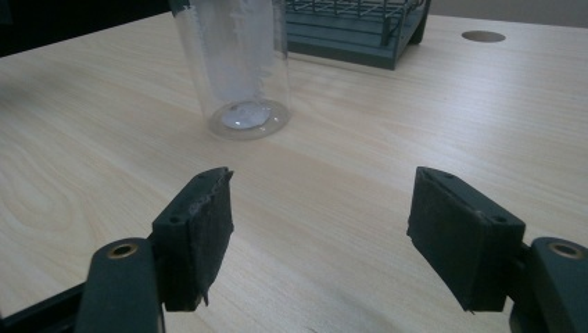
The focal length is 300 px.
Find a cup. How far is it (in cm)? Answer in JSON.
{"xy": [232, 31], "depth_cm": 18.6}
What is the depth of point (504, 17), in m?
1.377
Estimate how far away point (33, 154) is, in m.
0.231
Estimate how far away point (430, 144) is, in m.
0.214
